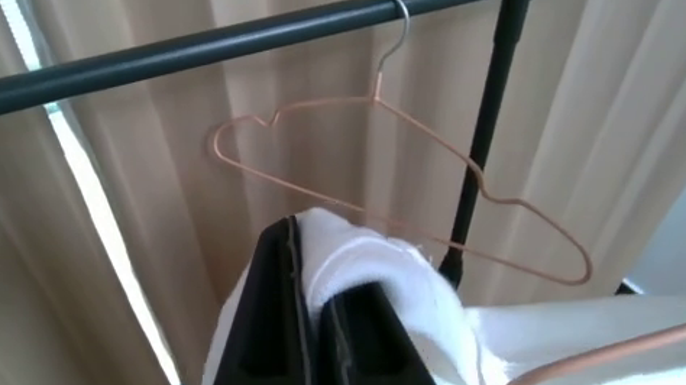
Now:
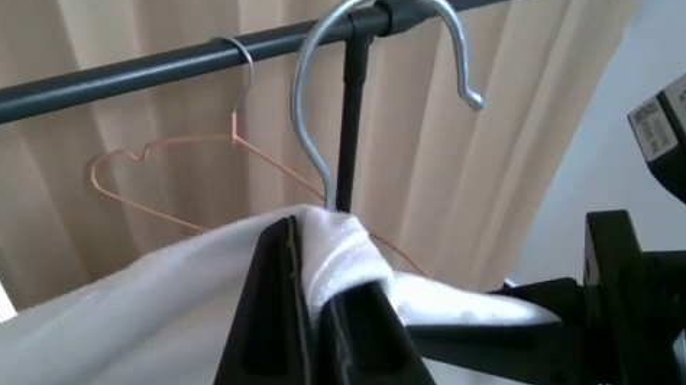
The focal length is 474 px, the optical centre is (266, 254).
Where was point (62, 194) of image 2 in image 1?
[187, 156]
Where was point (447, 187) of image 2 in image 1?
[576, 170]
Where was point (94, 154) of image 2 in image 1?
[221, 119]
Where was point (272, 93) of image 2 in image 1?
[401, 59]
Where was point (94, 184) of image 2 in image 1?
[216, 152]
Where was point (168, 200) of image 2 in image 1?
[284, 168]
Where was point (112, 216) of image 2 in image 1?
[229, 181]
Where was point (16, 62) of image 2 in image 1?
[160, 22]
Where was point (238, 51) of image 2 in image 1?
[394, 4]
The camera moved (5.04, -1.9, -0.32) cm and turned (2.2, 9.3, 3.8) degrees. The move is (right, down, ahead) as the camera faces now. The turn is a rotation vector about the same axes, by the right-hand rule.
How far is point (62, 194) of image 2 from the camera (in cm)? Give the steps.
In image 1: (187, 156)
Lens distortion: small
Without the rotation = (187, 156) rotated by (-2.2, -9.3, -3.8) degrees = (100, 179)
Parallax in x = 100 − 62 = 38 px
Pixels from centre = 100 − 266 = -166 px
Depth = (focal length × move right − pixels from centre × move ahead) / parallax = (474 × 5.04 − (-166) × (-0.32)) / 38 = (2388.96 − 53.12) / 38 = 2335.84 / 38 = 61.5 cm
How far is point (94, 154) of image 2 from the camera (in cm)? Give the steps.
In image 1: (221, 119)
Lens distortion: small
Without the rotation = (221, 119) rotated by (-2.2, -9.3, -3.8) degrees = (134, 141)
Parallax in x = 134 − 94 = 40 px
Pixels from centre = 134 − 266 = -132 px
Depth = (focal length × move right − pixels from centre × move ahead) / parallax = (474 × 5.04 − (-132) × (-0.32)) / 40 = (2388.96 − 42.24) / 40 = 2346.72 / 40 = 58.7 cm
